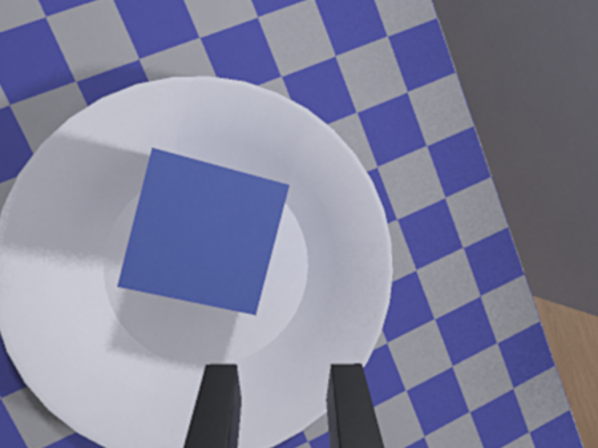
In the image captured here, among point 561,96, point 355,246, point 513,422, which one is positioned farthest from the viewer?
point 561,96

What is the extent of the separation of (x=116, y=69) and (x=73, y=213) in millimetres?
75

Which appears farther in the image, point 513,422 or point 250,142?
point 513,422

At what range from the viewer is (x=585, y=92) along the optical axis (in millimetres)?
522

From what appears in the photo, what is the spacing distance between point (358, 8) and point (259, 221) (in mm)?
142

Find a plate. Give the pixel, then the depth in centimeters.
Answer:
(164, 344), 20.4 centimeters

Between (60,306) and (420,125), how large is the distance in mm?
213

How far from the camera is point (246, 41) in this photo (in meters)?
0.206

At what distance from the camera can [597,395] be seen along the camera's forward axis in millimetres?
1294

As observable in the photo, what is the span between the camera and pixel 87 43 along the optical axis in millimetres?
191

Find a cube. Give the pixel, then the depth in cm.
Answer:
[202,233], 14.9 cm

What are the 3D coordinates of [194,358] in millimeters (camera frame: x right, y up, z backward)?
(-56, -72, -208)

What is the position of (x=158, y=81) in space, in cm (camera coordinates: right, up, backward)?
(-6.4, 6.5, -17.6)

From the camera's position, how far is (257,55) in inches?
8.16

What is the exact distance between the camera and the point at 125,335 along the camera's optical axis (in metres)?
0.200

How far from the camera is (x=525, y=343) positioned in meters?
0.252

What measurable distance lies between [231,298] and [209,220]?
3.2 cm

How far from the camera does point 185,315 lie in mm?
205
